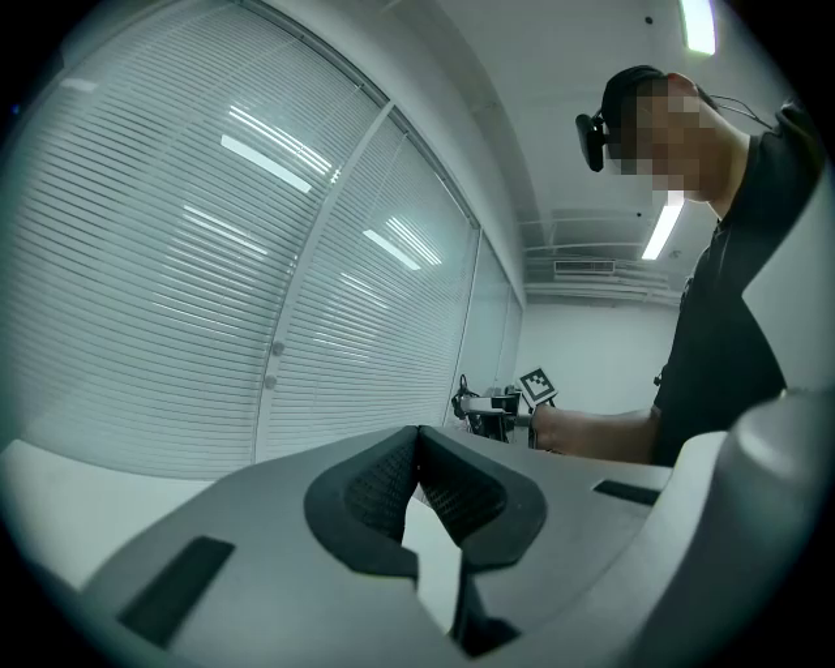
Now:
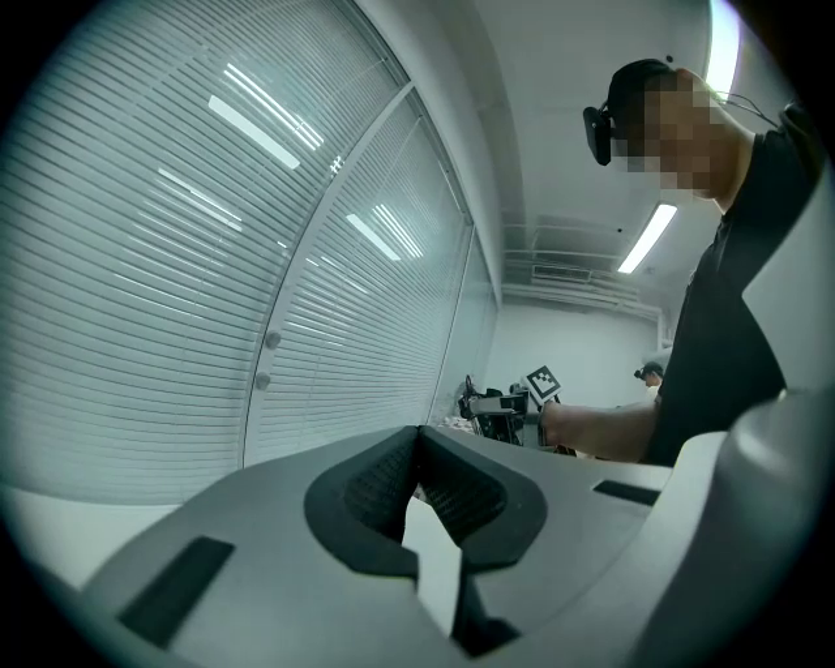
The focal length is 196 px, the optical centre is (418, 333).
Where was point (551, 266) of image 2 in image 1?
[573, 261]
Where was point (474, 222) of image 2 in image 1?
[481, 225]
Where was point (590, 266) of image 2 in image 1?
[613, 256]
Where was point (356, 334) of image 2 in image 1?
[358, 341]
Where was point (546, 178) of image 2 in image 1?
[554, 169]
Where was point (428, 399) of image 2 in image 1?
[443, 399]
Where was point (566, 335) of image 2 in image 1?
[596, 332]
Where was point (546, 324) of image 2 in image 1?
[574, 321]
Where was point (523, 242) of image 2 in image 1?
[542, 238]
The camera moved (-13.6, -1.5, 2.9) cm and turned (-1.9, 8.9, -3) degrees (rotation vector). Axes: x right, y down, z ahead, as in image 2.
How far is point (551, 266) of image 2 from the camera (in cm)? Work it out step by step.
Same point in image 1: (573, 261)
Lens distortion: too large to triangulate
Depth ≈ 313.8 cm
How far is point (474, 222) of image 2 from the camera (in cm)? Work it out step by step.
Same point in image 1: (481, 225)
Lens distortion: too large to triangulate
Depth ≈ 163.4 cm
